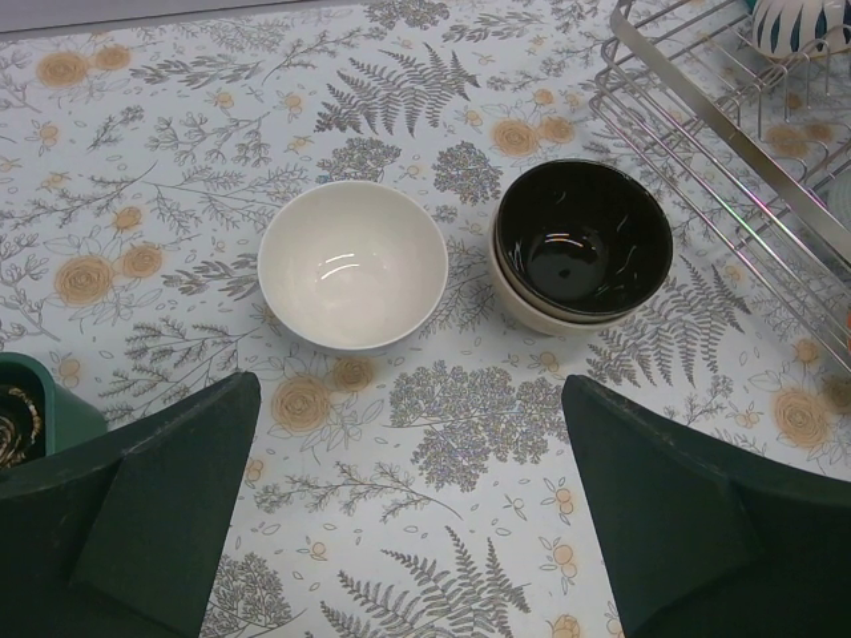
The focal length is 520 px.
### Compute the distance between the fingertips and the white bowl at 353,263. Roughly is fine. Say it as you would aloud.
two hundred thirty-three millimetres

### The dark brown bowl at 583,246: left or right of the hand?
right

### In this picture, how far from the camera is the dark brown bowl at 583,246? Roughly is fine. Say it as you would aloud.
three hundred seventy millimetres

